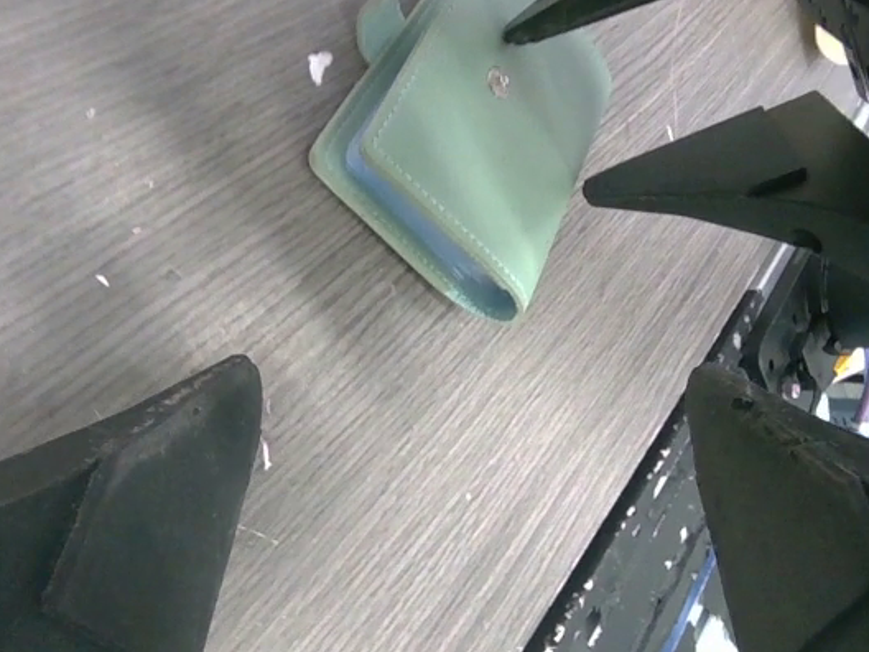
Q1. How far forward must the end effector still travel before its fingertips draw even with the card holder at (451, 145) (meters)?
A1. 0.07

